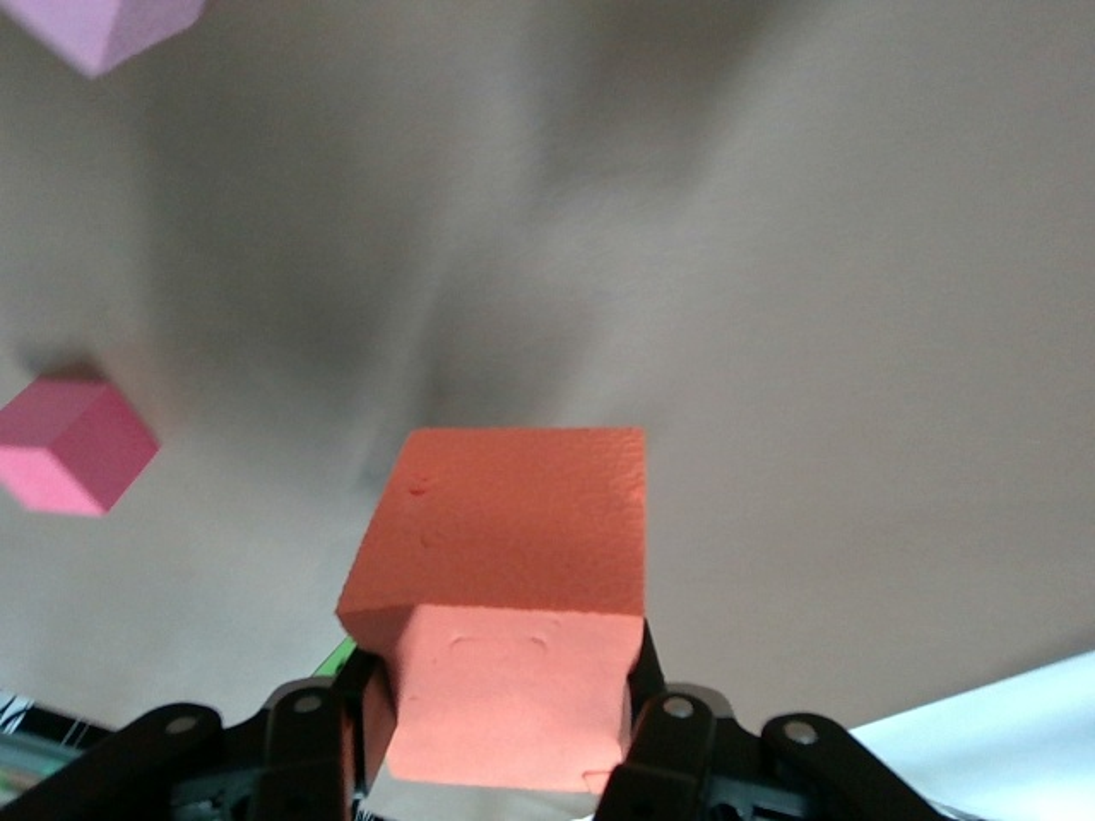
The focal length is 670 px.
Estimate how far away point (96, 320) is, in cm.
36.8
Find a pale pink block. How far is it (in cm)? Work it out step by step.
Position in the image: (77, 445)
Opposite edges: (73, 514), (81, 381)
Apparent size = √((81 - 73)² + (514 - 381)²) = 133 px
Physical size ≈ 8.1 cm
Depth = focal length × physical size / apparent size = 670 × 8.1 / 133 = 40.8 cm
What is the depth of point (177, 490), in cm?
47.9
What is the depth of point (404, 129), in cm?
26.2
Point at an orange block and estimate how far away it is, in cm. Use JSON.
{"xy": [497, 580], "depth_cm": 12.7}
